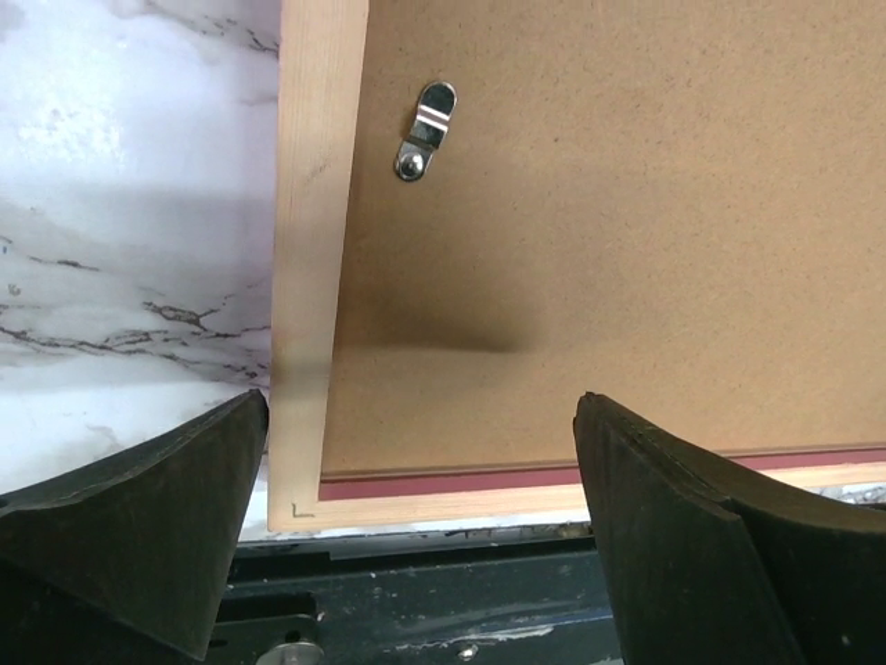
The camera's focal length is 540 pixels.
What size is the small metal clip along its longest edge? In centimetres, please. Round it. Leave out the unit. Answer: 2
